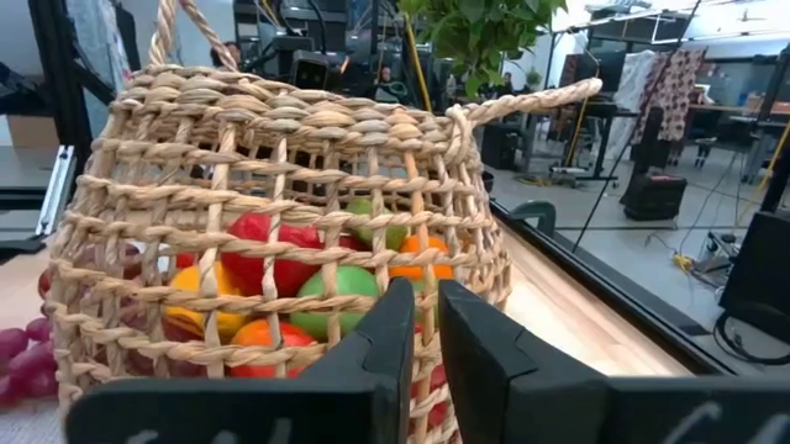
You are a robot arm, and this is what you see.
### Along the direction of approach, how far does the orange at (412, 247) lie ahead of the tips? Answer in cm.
9.3 cm

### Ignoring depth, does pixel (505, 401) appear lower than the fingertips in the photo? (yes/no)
yes

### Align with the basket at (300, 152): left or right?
left

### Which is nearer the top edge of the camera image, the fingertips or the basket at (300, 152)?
the basket at (300, 152)

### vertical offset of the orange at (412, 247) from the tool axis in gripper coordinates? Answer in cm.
2.8 cm down

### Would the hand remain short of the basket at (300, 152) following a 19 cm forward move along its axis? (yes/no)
no

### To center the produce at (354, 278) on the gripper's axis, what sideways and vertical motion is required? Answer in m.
0.029 m left, 0.037 m down

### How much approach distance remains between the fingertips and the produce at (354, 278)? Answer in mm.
77 mm

